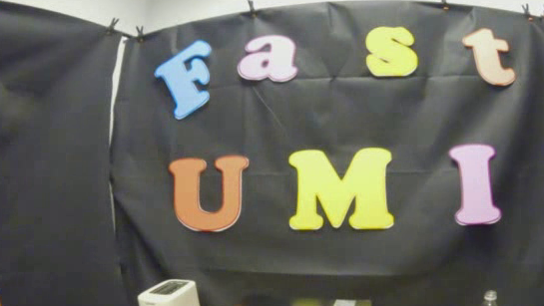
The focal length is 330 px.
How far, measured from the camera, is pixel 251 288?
1044mm

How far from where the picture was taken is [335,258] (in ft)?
3.299

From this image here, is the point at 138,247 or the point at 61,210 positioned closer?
the point at 61,210

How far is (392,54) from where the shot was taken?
112.1cm

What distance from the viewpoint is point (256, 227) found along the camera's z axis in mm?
1103

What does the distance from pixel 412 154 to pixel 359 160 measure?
188 mm

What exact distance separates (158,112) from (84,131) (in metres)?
0.315

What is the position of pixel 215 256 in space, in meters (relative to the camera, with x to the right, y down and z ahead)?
(-0.214, 0.424, 1.107)

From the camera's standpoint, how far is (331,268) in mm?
997

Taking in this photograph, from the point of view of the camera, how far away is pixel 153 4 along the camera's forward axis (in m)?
1.694

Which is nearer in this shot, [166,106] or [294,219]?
[294,219]

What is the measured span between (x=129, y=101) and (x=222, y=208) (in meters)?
0.648

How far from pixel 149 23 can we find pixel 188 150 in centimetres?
105.3

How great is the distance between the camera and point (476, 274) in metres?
0.849

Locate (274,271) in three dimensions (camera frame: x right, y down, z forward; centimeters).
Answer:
(0.7, 46.4, 104.2)

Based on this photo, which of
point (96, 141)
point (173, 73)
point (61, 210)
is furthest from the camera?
point (173, 73)

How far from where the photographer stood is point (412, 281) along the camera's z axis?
2.974ft

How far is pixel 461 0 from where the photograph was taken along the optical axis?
1.106 m

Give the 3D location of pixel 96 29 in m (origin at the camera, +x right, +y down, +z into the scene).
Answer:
(-0.768, -0.657, 1.169)

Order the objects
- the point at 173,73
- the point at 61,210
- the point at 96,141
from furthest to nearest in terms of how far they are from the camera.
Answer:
the point at 173,73
the point at 96,141
the point at 61,210

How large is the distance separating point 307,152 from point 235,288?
61.8cm

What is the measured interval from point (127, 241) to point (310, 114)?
36.63 inches
